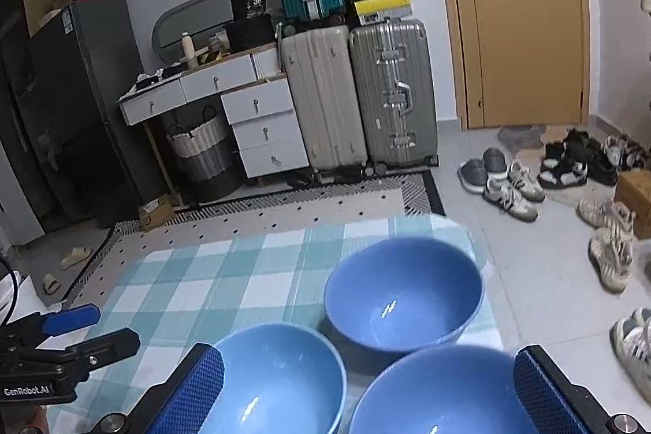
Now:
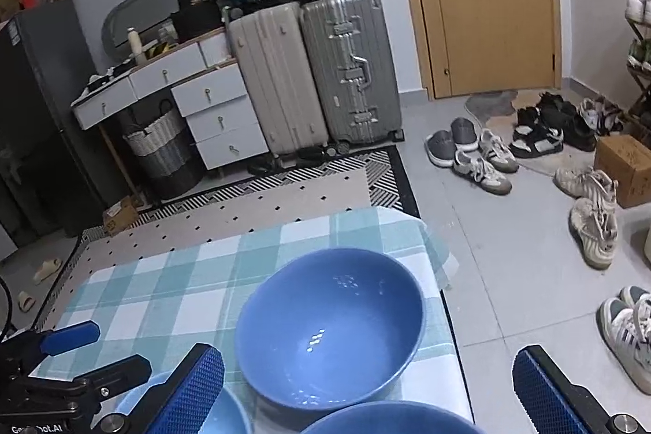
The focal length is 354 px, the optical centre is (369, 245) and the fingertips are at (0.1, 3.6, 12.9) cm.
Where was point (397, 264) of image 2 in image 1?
[459, 251]
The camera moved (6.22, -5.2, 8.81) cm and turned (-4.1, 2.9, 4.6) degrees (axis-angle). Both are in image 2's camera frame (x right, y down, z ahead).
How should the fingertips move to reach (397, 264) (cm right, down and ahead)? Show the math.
Same point in image 1: (459, 251)
Lens distortion: small
Without the rotation = (459, 251) rotated by (4.1, -2.9, -4.6) degrees = (440, 219)
Disparity in y = 219 - 264 = -45 px
Pixels from centre = 219 - 245 = -26 px
Depth = (focal length × move down - pixels from centre × move ahead) / disparity = (354 × (-5.2) - (-26) × 8.81) / (-45) = (-1840.8 - (-229.06)) / (-45) = -1611.74 / (-45) = 35.8 cm
Right of the camera = (x - centre x) × depth / focal length = (397 - 369) × 35.8 / 354 = 2.8 cm
Down from the camera = (y - centre y) × depth / focal length = (264 - 245) × 35.8 / 354 = 1.9 cm
Offset = (right, down, depth) - fingertips = (2.8, 1.9, 35.8) - (0.1, 3.6, 12.9) = (2.7, -1.7, 22.9) cm
Is that point where the fingertips would close? no
